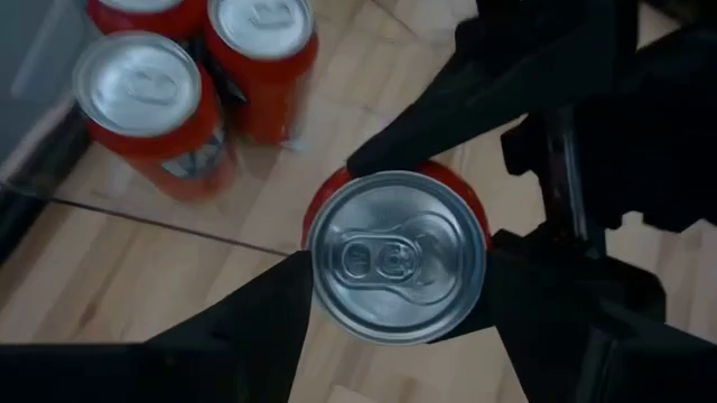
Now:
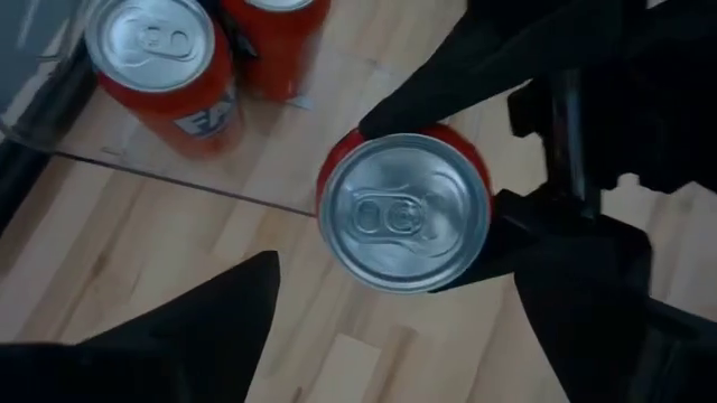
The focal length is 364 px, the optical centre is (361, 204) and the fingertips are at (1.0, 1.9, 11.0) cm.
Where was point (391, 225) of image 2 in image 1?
[382, 270]
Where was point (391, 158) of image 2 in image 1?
[381, 197]
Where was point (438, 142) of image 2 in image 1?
[430, 180]
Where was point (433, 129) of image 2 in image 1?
[424, 166]
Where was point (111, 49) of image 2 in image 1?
[99, 97]
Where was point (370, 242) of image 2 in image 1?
[360, 288]
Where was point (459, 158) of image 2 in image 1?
[453, 196]
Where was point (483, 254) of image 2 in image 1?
[481, 301]
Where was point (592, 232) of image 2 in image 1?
[597, 275]
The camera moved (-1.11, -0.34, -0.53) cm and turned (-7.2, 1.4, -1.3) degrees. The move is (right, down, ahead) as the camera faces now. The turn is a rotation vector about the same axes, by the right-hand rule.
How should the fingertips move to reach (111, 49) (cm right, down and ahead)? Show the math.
Same point in image 1: (99, 97)
Lens distortion: small
With the camera's turn undone = (99, 97) rotated by (7.2, -1.4, 1.3) degrees = (75, 36)
Disparity in x = 75 - 111 = -36 px
Pixels from centre = 75 - 361 = -286 px
Depth = (focal length × move right - pixels from centre × move ahead) / disparity = (364 × (-1.11) - (-286) × (-0.53)) / (-36) = (-404.04 - 151.58) / (-36) = -555.62 / (-36) = 15.4 cm
Right of the camera ≈ -10.7 cm
Down from the camera ≈ -6.7 cm
From the fingertips = (right, down, depth) - fingertips = (-10.7, -6.7, 15.4) - (1.0, 1.9, 11.0) = (-11.7, -8.6, 4.4) cm
Between the fingers? no
